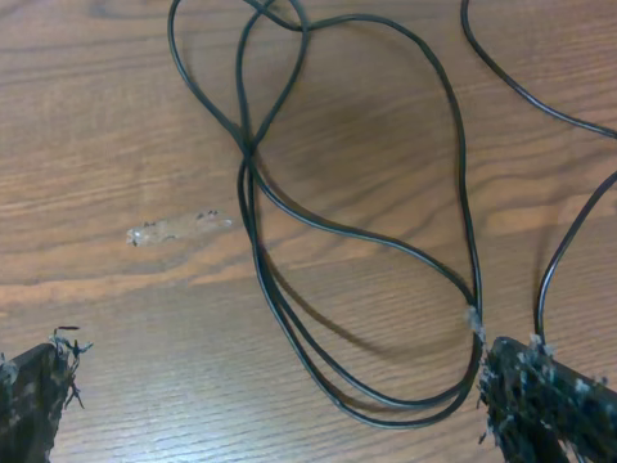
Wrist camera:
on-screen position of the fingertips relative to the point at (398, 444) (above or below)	above
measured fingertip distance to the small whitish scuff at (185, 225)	9 inches
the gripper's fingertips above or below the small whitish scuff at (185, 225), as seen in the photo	below
